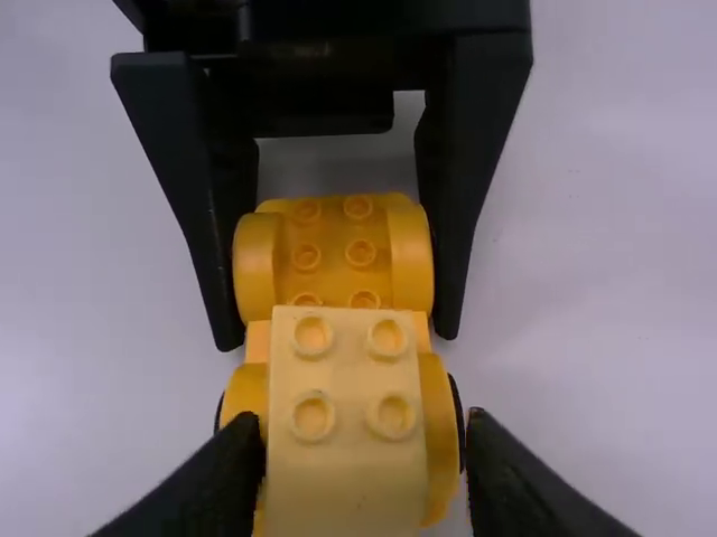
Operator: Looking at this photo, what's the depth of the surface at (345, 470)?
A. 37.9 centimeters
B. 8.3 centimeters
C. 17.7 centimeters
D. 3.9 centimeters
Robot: B
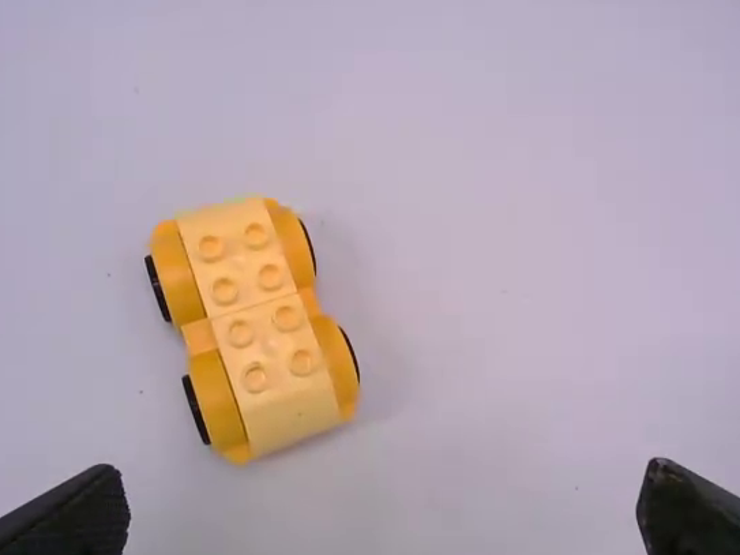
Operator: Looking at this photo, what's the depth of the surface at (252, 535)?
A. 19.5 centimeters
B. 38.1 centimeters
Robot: A
